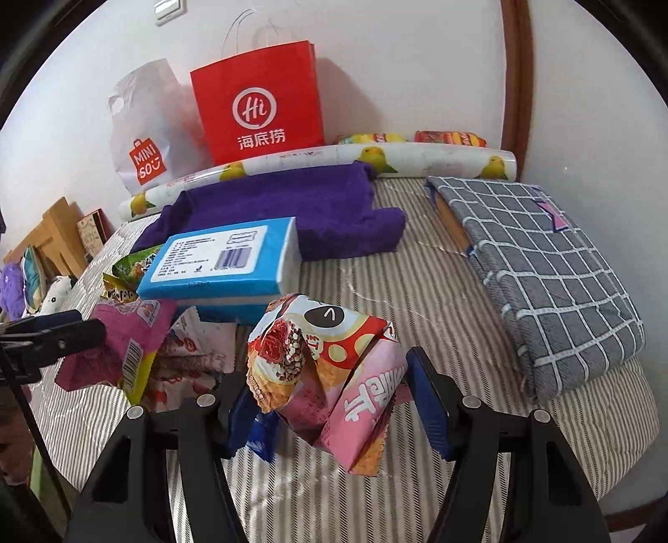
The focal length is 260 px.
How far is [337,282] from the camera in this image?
258 mm

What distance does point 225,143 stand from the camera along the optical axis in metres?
0.416

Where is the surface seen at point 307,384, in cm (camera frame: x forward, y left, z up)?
(8.5, 1.1, -3.5)

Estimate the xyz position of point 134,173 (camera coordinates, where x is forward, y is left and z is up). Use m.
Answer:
(0.399, 0.459, 0.248)

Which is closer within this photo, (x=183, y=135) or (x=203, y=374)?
(x=203, y=374)

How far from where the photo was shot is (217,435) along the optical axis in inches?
2.38

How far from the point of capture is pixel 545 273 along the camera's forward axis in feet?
0.665

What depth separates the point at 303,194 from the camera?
1.301 ft

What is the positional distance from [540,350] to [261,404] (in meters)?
0.192

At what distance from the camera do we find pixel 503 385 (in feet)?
0.528

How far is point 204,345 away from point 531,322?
0.268 m

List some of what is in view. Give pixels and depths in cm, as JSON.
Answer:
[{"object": "folded grey checked cloth", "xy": [539, 272], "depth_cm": 20.2}, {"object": "crumpled pink-and-red snack bag", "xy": [326, 376], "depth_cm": 8.7}]

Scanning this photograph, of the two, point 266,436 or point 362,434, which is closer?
point 362,434

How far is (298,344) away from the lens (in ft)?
0.281

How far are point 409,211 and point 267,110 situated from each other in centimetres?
30.9

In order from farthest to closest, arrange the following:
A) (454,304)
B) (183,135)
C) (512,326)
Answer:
(183,135)
(454,304)
(512,326)

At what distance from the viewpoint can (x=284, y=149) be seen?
0.432m

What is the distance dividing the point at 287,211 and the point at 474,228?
10.01 inches
